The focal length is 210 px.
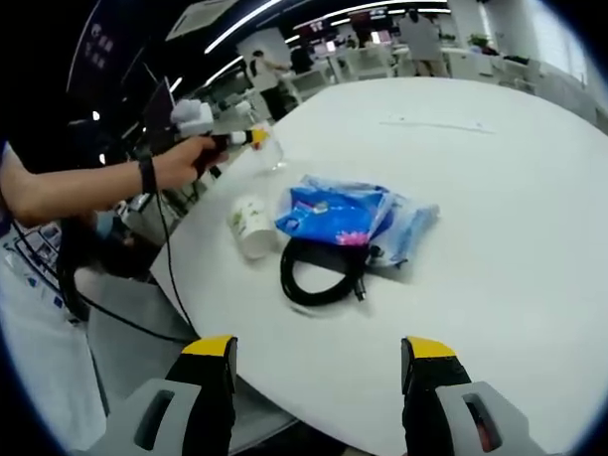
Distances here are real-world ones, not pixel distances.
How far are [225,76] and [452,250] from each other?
18.235 ft

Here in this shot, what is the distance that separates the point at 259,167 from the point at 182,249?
0.965 ft

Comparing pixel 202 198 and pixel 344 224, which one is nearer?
pixel 344 224

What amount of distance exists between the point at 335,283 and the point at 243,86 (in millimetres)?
5325

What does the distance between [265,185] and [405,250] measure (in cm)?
34.6

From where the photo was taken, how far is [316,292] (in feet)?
0.79

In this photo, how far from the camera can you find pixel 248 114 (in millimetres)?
411

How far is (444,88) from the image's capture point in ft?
1.71

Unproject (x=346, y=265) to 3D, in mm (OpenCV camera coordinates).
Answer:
(51, 45, 248)

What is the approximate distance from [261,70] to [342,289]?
10.720 ft

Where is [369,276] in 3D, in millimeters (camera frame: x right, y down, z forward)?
(74, 55, 228)

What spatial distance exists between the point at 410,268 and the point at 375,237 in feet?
0.19

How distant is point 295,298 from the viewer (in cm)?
23.1

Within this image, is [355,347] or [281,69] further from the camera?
[281,69]

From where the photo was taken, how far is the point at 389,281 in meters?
0.21

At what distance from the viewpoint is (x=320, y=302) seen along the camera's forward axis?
21.6cm

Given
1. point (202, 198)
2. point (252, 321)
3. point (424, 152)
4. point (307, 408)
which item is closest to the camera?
point (307, 408)

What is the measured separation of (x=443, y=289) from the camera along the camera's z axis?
0.588 ft

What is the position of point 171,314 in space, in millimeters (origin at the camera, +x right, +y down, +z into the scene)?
(-273, 171, 341)

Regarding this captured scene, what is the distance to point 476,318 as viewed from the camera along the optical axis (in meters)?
0.14

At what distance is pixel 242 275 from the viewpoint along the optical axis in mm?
311

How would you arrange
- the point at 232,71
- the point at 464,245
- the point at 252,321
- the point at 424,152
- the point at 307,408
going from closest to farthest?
the point at 307,408
the point at 464,245
the point at 252,321
the point at 424,152
the point at 232,71
